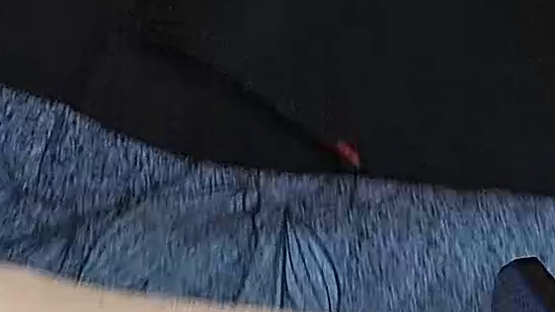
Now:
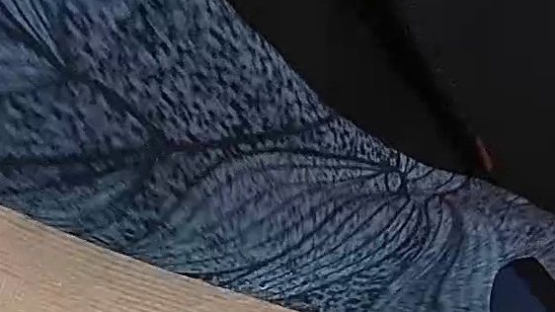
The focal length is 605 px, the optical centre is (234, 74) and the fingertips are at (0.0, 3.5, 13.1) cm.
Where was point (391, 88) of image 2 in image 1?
[252, 124]
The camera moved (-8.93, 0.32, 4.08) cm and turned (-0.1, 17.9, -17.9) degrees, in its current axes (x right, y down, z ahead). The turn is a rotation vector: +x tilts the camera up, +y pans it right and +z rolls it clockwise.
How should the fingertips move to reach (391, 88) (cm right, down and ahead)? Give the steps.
Match in image 1: (252, 124)
Lens distortion: small
Without the rotation = (252, 124) rotated by (0.1, -17.9, 17.9) degrees = (44, 98)
Parallax in x = 44 - 391 = -347 px
Pixels from centre = 44 - 234 = -190 px
Depth = (focal length * move right - pixels from centre * move ahead) / parallax = (605 * (-8.93) - (-190) * 4.08) / (-347) = (-5402.65 - (-775.2)) / (-347) = -4627.45 / (-347) = 13.3 cm
Right of the camera = (x - centre x) * depth / focal length = (391 - 234) * 13.3 / 605 = 3.5 cm
Down from the camera = (y - centre y) * depth / focal length = (88 - 74) * 13.3 / 605 = 0.3 cm
From the fingertips = (right, down, depth) - fingertips = (3.5, 0.3, 13.3) - (0.0, 3.5, 13.1) = (3.5, -3.2, 0.2) cm
Between the fingers? no
